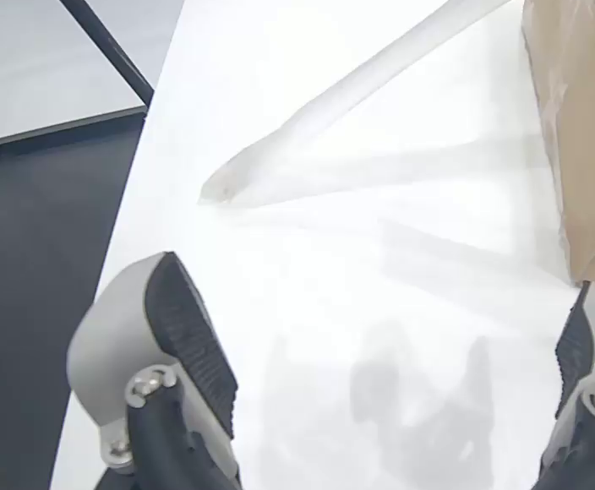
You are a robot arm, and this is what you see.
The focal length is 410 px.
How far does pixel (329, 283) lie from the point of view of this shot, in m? I'd estimate 0.251 m.
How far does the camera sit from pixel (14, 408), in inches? Somewhere near 20.9 in.
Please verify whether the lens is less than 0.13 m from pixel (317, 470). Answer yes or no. no
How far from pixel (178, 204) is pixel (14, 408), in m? I'd say 0.400 m.
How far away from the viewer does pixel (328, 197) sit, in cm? Looks like 28.2 cm.
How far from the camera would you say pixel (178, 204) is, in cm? The camera is 32.0 cm from pixel (178, 204).
